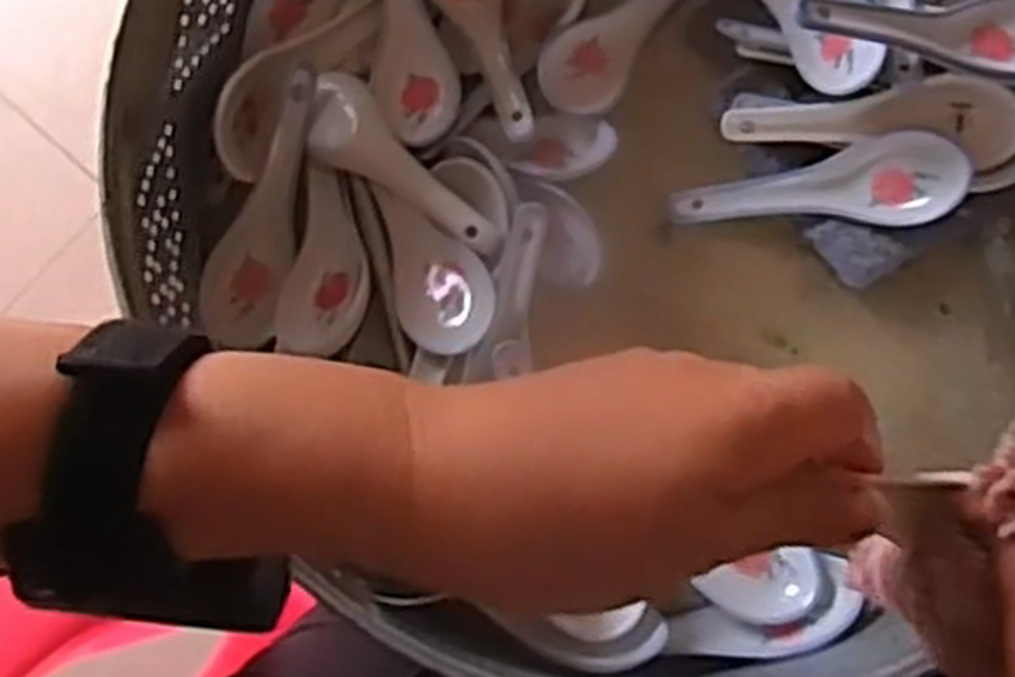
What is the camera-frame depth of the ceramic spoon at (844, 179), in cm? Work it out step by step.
Edges: (674, 223), (969, 160)
Real span across the line of sight ≈ 12.9 cm
Span in pixels = √((969 − 674)² + (223 − 160)²) = 302 px
Focal length ≈ 1210 px
Depth = focal length × real span ÷ span in pixels = 1210 × 12.9 ÷ 302 = 51.7 cm
